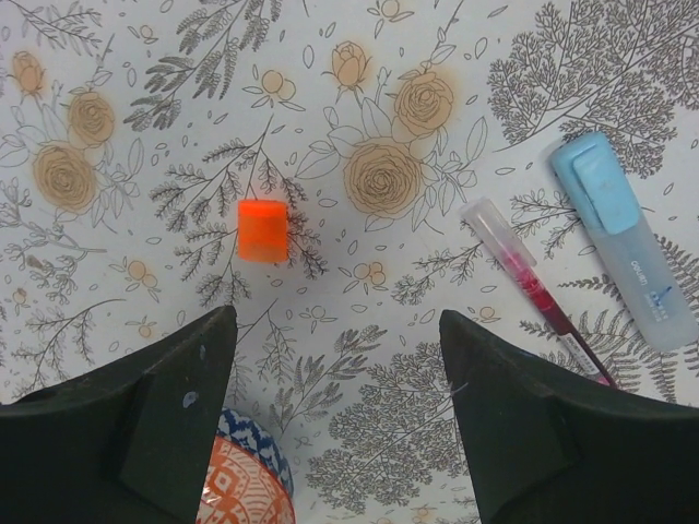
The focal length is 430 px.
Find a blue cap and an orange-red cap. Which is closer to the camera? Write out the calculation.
Blue cap: pixel (585, 164), depth ≈ 18.4 cm
Orange-red cap: pixel (260, 217), depth ≈ 21.9 cm
Compare the depths: 18.4 < 21.9
Closer to the camera: blue cap
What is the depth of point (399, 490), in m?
0.29
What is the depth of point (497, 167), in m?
0.21
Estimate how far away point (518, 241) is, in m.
0.21
